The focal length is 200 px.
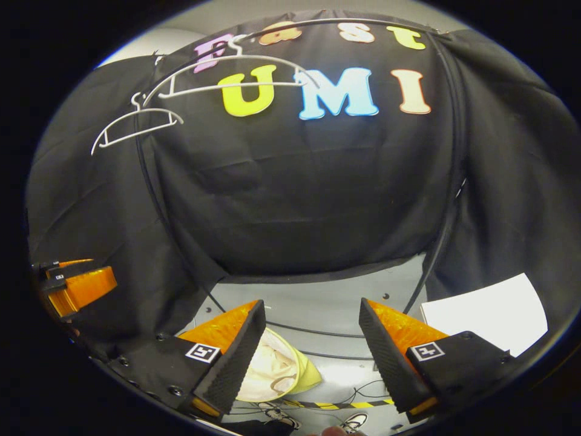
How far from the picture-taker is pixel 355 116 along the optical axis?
71.5cm

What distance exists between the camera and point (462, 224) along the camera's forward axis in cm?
69.1

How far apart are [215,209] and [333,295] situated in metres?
0.939

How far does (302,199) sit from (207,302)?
1072 mm

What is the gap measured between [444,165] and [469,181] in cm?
17.5

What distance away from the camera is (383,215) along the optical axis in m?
0.994

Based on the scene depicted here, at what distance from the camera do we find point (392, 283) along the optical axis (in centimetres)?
110.6

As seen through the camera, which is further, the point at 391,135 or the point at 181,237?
the point at 181,237

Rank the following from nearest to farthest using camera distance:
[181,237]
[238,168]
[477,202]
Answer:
[477,202], [238,168], [181,237]

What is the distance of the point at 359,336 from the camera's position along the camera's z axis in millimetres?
804

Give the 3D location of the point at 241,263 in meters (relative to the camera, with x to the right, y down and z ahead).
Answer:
(-0.343, 0.346, 1.266)

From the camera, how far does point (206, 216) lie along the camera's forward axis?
3.510 ft

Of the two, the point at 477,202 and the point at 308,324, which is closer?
the point at 477,202

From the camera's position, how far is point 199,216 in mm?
1073

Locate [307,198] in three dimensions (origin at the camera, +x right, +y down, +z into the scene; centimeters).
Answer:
(8.3, -11.3, 96.6)

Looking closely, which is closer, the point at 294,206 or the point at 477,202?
the point at 477,202

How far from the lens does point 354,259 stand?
1205 millimetres

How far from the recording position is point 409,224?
101.8cm

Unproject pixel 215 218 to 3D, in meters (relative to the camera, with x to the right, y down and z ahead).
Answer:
(-0.443, 0.004, 1.076)

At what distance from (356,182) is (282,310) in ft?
3.141

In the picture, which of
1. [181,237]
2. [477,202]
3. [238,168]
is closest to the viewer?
[477,202]

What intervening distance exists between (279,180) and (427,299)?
1.199m

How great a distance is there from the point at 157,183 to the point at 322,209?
3.255 feet
